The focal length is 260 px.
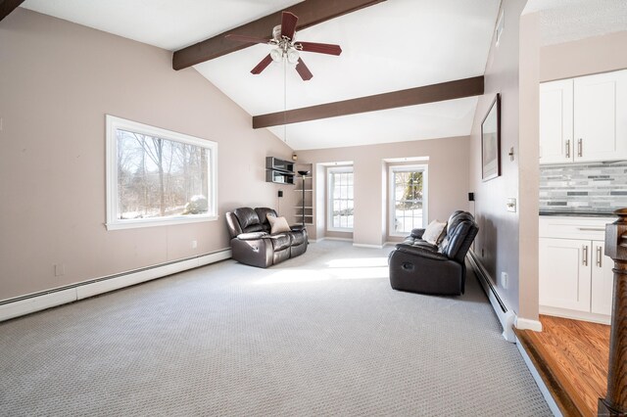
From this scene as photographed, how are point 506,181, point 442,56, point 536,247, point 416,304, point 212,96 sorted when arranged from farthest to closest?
1. point 212,96
2. point 442,56
3. point 416,304
4. point 506,181
5. point 536,247

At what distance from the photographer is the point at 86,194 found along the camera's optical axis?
3162 mm

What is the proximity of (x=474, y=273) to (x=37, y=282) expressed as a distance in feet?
18.4

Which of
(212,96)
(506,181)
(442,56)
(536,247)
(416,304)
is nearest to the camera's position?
(536,247)

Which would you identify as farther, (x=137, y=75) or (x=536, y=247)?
(x=137, y=75)

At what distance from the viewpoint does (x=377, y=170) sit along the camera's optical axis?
21.0 feet

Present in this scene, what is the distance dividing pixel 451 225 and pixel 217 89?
15.5 feet

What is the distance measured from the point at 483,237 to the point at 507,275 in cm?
150

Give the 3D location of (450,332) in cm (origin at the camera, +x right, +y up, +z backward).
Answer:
(121, -110, -229)

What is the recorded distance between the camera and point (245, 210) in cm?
523

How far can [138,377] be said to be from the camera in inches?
67.2

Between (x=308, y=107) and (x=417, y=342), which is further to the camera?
(x=308, y=107)

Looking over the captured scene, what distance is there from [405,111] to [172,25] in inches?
157

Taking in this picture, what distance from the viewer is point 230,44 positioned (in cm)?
339

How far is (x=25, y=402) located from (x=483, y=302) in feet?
12.7

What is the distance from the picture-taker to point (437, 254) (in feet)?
10.3

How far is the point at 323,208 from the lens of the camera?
752 centimetres

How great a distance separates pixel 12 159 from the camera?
2.61 m

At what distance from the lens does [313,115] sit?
519cm

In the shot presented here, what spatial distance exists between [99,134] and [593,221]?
5381 mm

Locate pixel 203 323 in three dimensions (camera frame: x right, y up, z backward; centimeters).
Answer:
(-105, -110, -247)

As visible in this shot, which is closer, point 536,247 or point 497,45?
point 536,247

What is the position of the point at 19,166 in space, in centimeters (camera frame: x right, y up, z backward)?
(-301, 43, -265)
